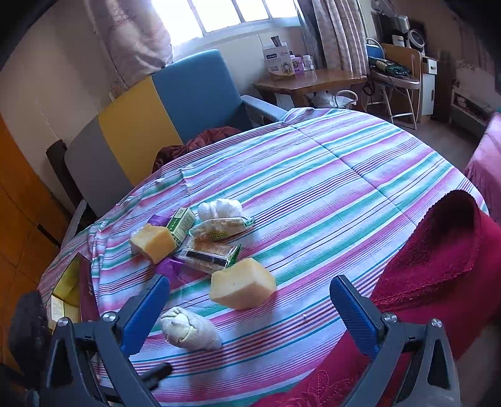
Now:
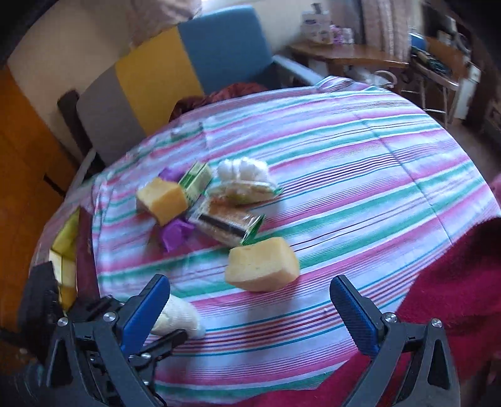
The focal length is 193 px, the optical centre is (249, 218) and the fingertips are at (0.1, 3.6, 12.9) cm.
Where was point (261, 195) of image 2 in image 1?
[236, 228]
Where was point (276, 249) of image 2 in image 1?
[248, 267]
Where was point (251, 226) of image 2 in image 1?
[231, 255]
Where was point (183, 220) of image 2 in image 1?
[173, 258]
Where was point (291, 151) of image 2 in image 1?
[261, 186]
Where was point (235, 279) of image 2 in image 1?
[217, 296]
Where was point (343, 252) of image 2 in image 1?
[313, 264]
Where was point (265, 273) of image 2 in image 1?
[240, 287]
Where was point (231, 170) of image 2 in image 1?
[209, 211]
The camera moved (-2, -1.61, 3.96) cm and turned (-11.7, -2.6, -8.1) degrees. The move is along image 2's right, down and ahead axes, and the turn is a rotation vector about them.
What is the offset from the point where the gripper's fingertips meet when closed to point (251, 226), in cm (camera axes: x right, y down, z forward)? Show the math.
Match in image 1: (231, 255)
Lens distortion: too large to triangulate
Depth by eye ≈ 23.6 cm
Right of the camera = (x - centre x) · depth / focal length = (251 - 249) · 23.6 / 193 = 0.2 cm
Down from the camera = (y - centre y) · depth / focal length = (226 - 218) · 23.6 / 193 = 1.0 cm
From the fingertips = (right, down, depth) - fingertips = (0.2, 1.0, 23.6) - (0.1, 3.6, 12.9) = (0.1, -2.6, 10.7) cm
Is that point where the fingertips would close? no
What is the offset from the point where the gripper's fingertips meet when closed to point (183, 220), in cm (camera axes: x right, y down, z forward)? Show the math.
Match in image 1: (173, 258)
Lens distortion: too large to triangulate
Depth by eye ≈ 26.2 cm
Right of the camera ≈ -9.4 cm
Down from the camera ≈ 0.2 cm
From the fingertips = (right, down, depth) - fingertips = (-9.4, 0.2, 26.2) - (0.1, 3.6, 12.9) = (-9.5, -3.4, 13.3) cm
Is that point where the fingertips would close? no
